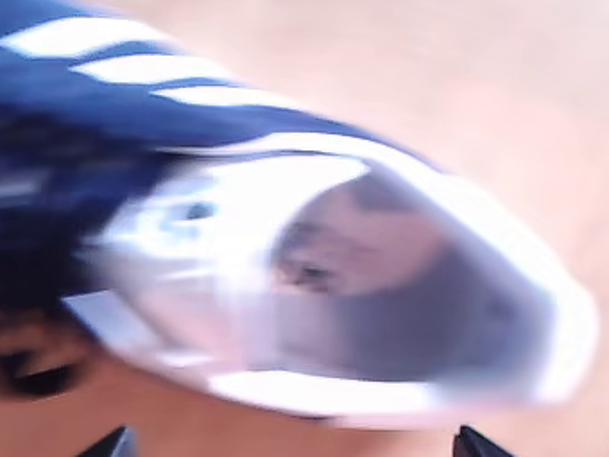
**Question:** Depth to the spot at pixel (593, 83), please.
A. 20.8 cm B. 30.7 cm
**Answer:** B

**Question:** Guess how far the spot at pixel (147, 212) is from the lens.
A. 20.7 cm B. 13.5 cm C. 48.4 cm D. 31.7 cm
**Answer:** A

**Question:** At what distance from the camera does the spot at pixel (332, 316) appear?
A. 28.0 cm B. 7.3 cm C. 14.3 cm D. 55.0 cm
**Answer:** A

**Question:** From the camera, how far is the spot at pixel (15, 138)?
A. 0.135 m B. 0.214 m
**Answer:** B

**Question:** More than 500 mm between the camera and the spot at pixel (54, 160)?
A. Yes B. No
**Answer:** B

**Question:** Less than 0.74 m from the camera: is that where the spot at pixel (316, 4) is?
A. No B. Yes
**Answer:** B

